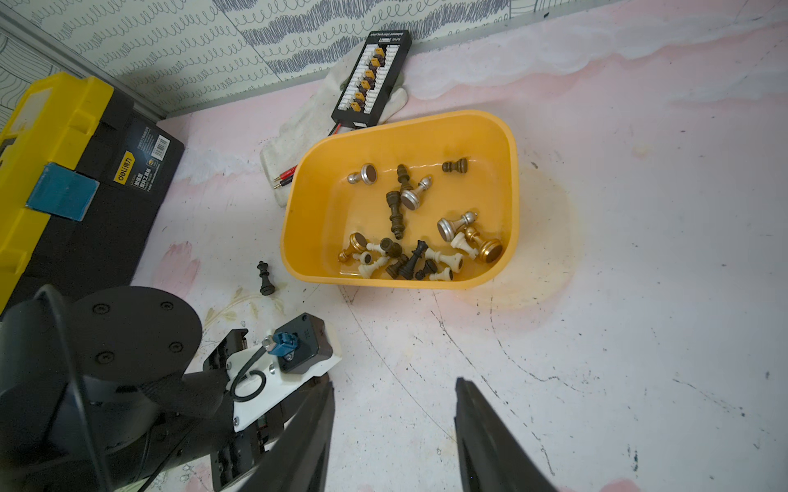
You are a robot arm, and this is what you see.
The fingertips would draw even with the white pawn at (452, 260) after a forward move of 17.9 centimetres.
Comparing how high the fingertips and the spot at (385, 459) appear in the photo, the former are higher.
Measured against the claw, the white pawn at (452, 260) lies right.
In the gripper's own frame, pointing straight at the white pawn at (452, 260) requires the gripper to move down.
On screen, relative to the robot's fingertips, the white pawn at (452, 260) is higher.
